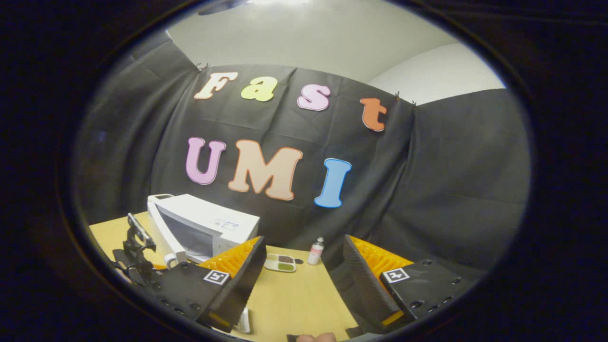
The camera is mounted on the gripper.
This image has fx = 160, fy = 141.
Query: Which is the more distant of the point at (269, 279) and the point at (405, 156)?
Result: Of the point at (269, 279) and the point at (405, 156), the one farther from the camera is the point at (405, 156).
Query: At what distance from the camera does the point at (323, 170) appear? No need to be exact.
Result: As far as I can tell, the point at (323, 170) is 0.80 m from the camera.
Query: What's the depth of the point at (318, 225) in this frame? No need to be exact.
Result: Relative to the camera, the point at (318, 225) sits at a depth of 0.82 m.
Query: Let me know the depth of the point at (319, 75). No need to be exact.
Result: The distance between the lens and the point at (319, 75) is 0.79 m.
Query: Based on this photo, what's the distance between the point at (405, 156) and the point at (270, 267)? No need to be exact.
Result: distance from the point at (405, 156) to the point at (270, 267) is roughly 0.99 m
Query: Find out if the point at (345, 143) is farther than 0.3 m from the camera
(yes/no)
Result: Yes
